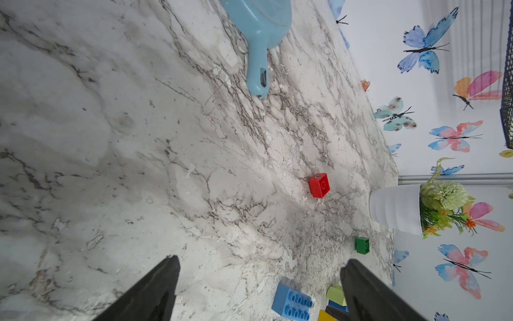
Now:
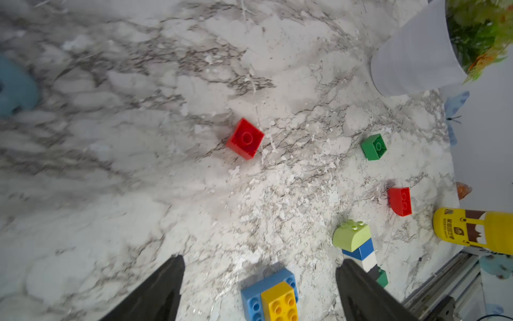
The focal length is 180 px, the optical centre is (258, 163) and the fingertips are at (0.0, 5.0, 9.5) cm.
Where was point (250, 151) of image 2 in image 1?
[323, 193]
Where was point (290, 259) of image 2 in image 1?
[305, 285]
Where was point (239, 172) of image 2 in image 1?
[306, 201]
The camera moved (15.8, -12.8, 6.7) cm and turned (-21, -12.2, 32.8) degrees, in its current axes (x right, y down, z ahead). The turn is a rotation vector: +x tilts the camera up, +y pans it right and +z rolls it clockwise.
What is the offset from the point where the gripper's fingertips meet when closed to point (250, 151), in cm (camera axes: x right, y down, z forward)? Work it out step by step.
In image 1: (323, 193)
Lens distortion: small
Corrected for the turn = (323, 193) rotated by (21, 12.2, -32.8) degrees = (360, 70)
Shift in x = 360 - 250 = 110 px
Pixels from centre = 360 - 258 = 102 px
Depth = (focal length * move right - pixels from centre * move ahead) / shift = (180 * 15.8 - 102 * 6.7) / 110 = (2844 - 683.4) / 110 = 2160.6 / 110 = 19.6 cm
Right of the camera = (x - centre x) * depth / focal length = (250 - 258) * 19.6 / 180 = -0.9 cm
Down from the camera = (y - centre y) * depth / focal length = (151 - 163) * 19.6 / 180 = -1.3 cm
Offset = (right, down, depth) - fingertips = (-0.9, -1.3, 19.6) - (0.0, 5.0, 9.5) = (-0.9, -6.3, 10.1) cm
Between the fingers? no
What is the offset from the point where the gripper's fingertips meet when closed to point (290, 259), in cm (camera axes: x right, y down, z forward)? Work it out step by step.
In image 1: (305, 285)
Lens distortion: small
Corrected for the turn = (305, 285) rotated by (21, 12.2, -32.8) degrees = (379, 164)
Shift in y = 164 - 259 = -95 px
Pixels from centre = 164 - 163 = 1 px
Depth = (focal length * move down - pixels from centre * move ahead) / shift = (180 * (-12.8) - 1 * 6.7) / (-95) = (-2304 - 6.7) / (-95) = -2310.7 / (-95) = 24.3 cm
Right of the camera ≈ 4.3 cm
Down from the camera ≈ 12.1 cm
Offset = (right, down, depth) - fingertips = (4.3, 12.1, 24.3) - (0.0, 5.0, 9.5) = (4.3, 7.1, 14.8) cm
Between the fingers? no
